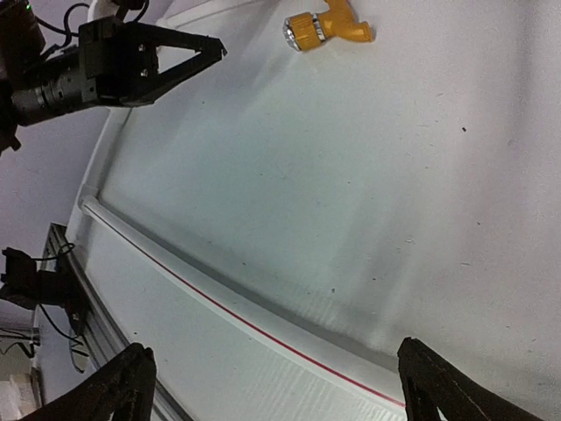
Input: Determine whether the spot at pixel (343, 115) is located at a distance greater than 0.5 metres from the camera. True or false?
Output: False
